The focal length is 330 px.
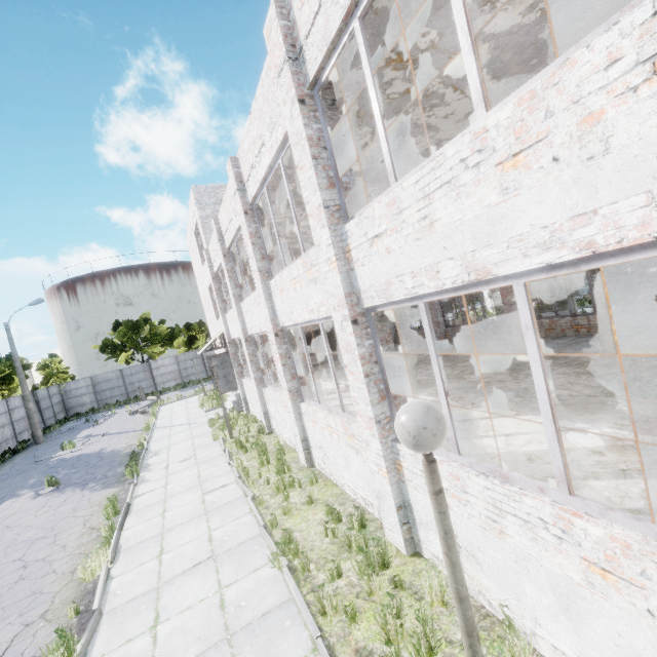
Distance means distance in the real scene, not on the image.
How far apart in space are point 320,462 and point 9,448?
26.5m

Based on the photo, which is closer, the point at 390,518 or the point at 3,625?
the point at 390,518

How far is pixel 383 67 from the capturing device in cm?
546

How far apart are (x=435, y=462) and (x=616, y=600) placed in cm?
236

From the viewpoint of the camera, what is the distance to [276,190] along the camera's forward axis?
935 centimetres

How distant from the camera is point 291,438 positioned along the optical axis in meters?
11.1

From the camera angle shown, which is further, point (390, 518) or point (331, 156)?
point (390, 518)

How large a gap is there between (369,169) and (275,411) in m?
8.70

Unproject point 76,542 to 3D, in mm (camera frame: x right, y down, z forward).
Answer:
(-6443, 5472, 8398)

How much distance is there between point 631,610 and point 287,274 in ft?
23.2

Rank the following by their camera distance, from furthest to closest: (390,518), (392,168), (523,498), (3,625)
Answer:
(3,625), (390,518), (392,168), (523,498)

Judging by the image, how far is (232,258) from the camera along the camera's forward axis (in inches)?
522

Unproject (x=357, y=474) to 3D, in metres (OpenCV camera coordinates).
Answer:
(0.61, 3.05, 6.85)

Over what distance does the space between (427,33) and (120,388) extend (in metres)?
42.2

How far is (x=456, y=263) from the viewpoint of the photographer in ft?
11.0

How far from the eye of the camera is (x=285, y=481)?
27.9ft

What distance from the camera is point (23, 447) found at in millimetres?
22938

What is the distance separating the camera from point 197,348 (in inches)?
1781

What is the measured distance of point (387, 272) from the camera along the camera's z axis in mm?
4395

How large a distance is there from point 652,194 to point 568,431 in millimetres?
4995

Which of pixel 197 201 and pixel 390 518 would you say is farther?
pixel 197 201

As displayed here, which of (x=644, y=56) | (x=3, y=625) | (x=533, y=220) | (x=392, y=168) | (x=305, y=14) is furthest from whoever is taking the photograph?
(x=3, y=625)

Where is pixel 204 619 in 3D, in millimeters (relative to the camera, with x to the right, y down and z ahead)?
(-1917, 4509, 5090)
